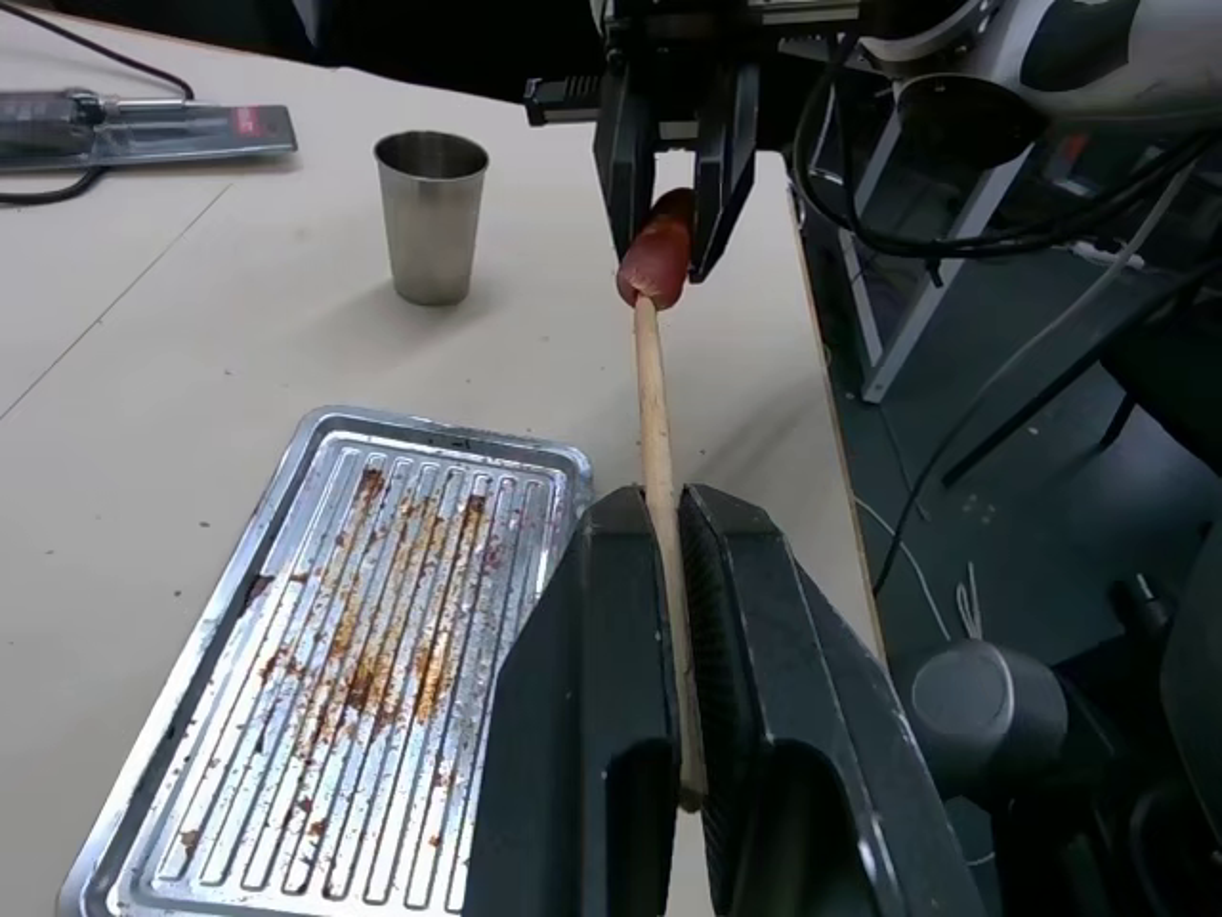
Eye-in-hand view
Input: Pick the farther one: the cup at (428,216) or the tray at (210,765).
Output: cup
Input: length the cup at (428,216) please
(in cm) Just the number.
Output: 9.7
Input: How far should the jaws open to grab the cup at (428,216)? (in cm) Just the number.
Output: 5.2
